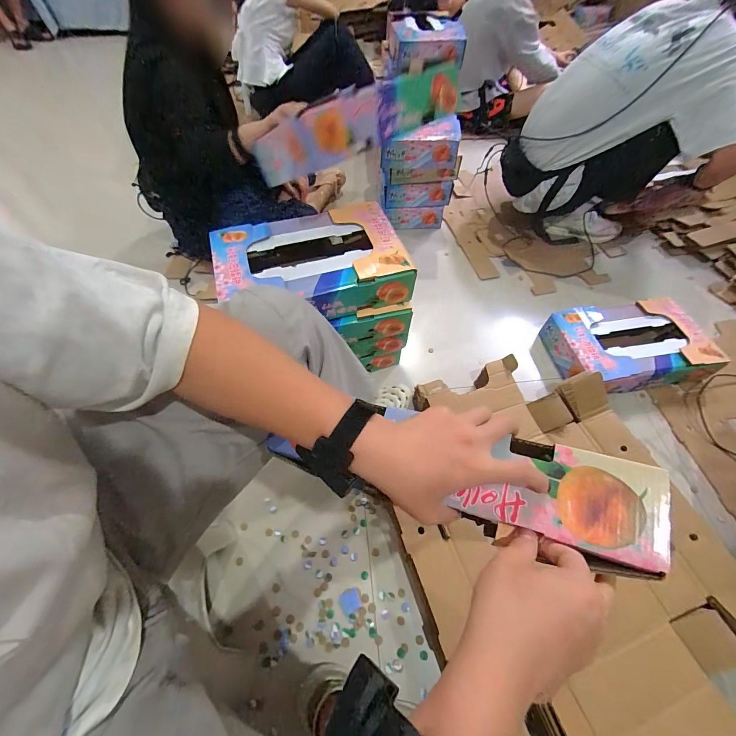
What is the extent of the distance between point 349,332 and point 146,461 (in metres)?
0.502

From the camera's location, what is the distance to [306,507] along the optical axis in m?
0.836

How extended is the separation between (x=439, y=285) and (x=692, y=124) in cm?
89.9

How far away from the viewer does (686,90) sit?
1034mm

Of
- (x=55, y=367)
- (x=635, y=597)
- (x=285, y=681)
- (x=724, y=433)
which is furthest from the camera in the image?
(x=724, y=433)

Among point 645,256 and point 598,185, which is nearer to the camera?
point 598,185

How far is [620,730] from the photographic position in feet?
1.992

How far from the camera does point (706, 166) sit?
1109mm

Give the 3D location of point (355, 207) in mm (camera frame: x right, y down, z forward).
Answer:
(-31, -396, 828)

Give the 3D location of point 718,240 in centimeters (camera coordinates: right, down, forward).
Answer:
(147.9, -54.3, 143.1)

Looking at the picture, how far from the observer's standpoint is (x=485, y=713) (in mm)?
200

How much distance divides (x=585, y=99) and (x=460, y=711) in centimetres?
155.9

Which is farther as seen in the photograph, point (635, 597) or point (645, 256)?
point (645, 256)

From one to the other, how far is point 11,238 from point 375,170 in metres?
1.646

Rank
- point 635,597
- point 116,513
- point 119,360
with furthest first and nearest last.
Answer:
point 635,597, point 116,513, point 119,360

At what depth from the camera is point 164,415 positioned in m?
0.376

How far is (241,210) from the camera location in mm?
1272

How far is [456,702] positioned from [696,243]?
1.963 metres

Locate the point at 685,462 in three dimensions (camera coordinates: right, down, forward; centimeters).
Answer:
(87.3, 25.9, 94.5)

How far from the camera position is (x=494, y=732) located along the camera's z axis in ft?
0.635

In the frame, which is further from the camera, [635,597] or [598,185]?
[598,185]

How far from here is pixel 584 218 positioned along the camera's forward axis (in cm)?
139.8

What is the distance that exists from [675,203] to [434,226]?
108.6 cm
